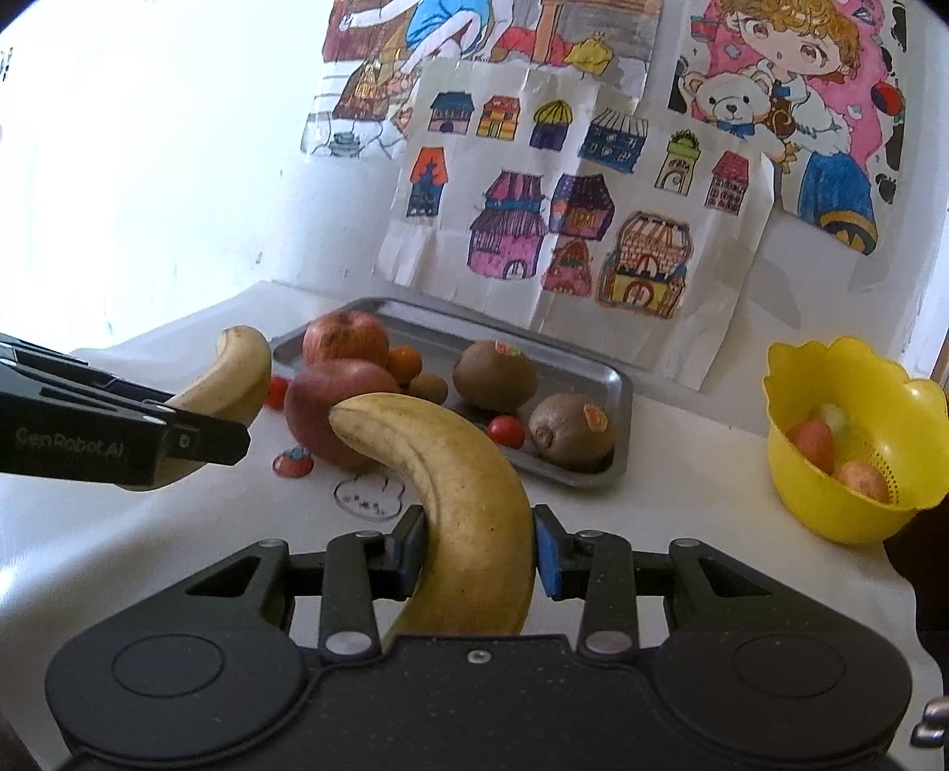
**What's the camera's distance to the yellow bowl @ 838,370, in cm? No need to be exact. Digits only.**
34

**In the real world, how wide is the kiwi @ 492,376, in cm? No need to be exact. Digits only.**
6

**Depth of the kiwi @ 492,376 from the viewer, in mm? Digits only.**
336

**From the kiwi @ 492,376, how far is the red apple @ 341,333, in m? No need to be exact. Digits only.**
0.12

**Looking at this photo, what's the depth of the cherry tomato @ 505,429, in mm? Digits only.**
305

